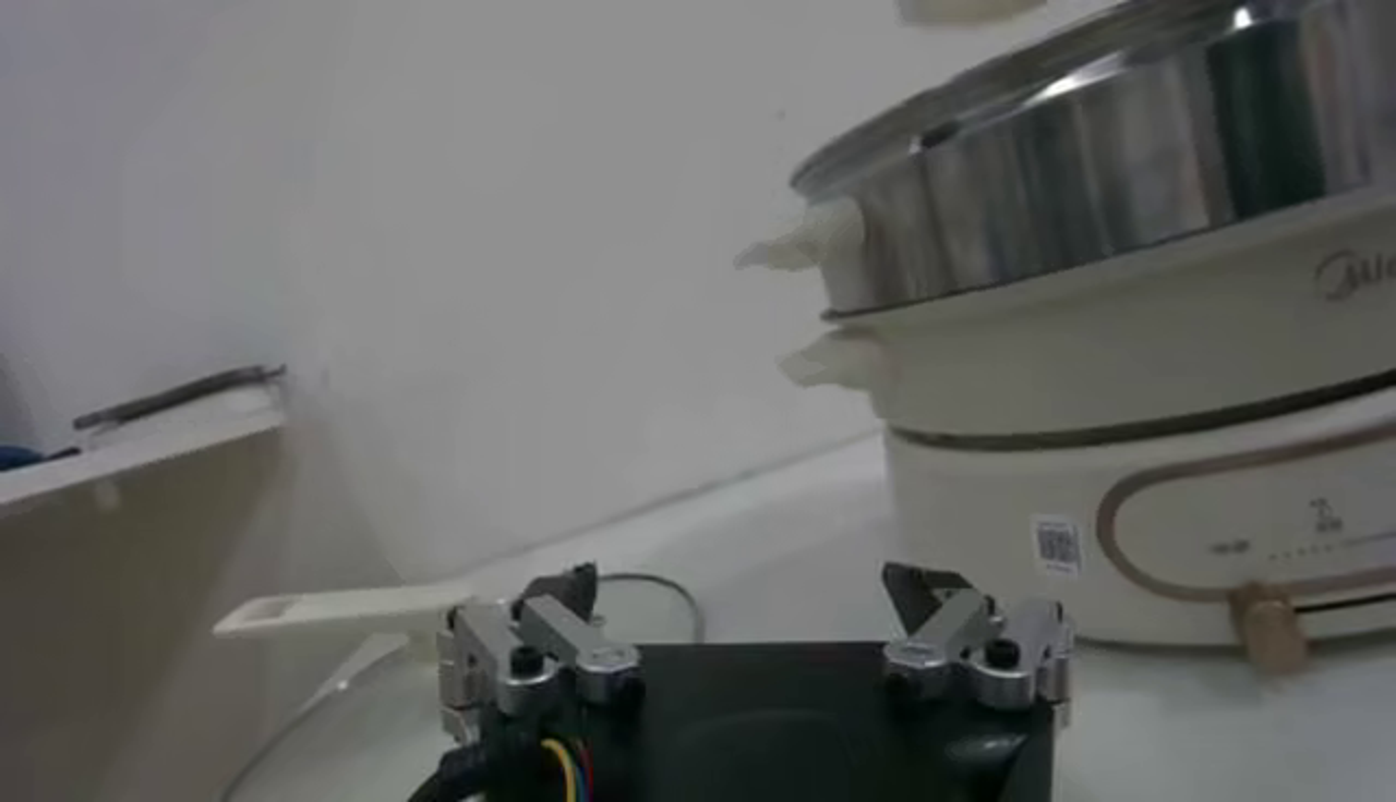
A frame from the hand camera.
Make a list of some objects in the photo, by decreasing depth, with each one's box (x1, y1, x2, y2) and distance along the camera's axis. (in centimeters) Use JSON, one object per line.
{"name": "dark flat object", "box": [74, 366, 286, 432], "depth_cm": 65.7}
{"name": "white shelf", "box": [0, 386, 286, 510], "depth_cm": 64.8}
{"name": "white electric cooker", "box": [739, 0, 1396, 669], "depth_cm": 23.2}

